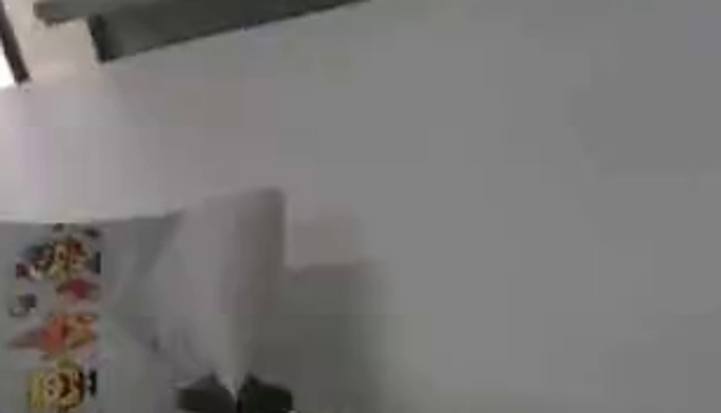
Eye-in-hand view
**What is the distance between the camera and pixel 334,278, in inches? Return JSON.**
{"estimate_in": 11.9}

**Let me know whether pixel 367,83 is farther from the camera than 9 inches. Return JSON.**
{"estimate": true}

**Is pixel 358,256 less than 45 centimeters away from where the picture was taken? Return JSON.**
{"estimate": true}

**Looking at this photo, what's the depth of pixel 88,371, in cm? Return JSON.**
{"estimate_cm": 26.9}

